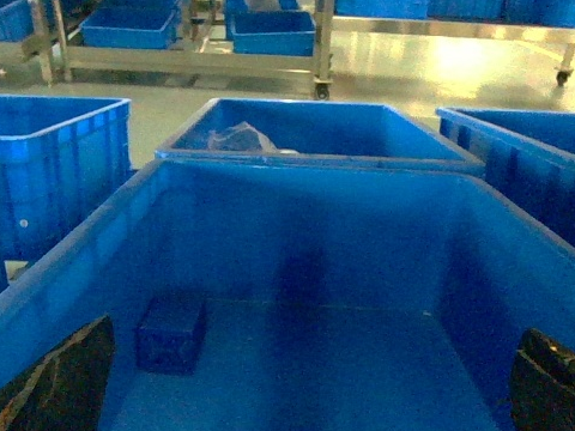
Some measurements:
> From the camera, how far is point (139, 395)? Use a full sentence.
The range from the camera to point (139, 395) is 38.3 centimeters.
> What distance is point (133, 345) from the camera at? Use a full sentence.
Relative to the camera, point (133, 345) sits at a depth of 39.8 centimeters.
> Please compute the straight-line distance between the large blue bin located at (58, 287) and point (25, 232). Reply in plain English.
Straight-line distance, the large blue bin located at (58, 287) to point (25, 232): 40.0 centimeters.
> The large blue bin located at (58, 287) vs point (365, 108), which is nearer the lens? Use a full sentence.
Of the large blue bin located at (58, 287) and point (365, 108), the camera is closer to the large blue bin located at (58, 287).
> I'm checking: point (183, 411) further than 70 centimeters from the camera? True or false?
false
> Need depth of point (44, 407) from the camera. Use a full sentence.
Looking through the camera, point (44, 407) is about 7.5 centimeters away.
